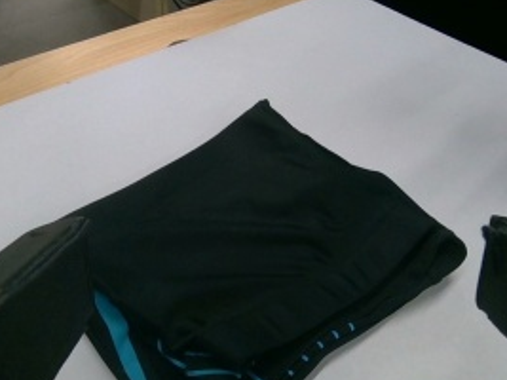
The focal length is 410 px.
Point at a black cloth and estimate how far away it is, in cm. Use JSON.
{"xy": [264, 247], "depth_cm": 23.8}
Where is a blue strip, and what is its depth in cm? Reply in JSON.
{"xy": [109, 310], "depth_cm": 21.1}
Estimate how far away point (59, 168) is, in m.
0.294
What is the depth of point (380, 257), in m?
0.233
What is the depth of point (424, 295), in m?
0.248
